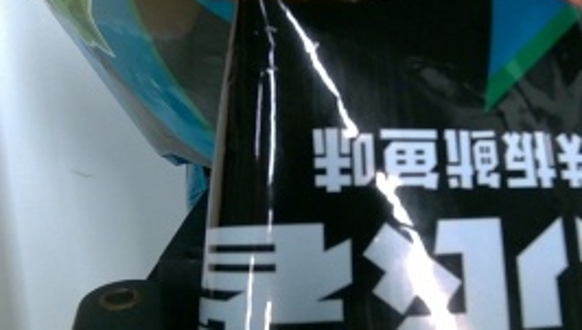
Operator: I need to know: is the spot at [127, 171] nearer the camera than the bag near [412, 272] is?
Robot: no
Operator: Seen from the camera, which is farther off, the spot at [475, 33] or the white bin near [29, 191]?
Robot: the white bin near [29, 191]
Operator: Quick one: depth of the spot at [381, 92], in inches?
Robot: 2.3in
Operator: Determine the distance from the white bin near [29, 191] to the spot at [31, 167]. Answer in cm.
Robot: 0.9cm
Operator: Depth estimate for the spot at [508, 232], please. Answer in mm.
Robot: 58mm
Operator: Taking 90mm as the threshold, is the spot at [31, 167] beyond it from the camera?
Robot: yes
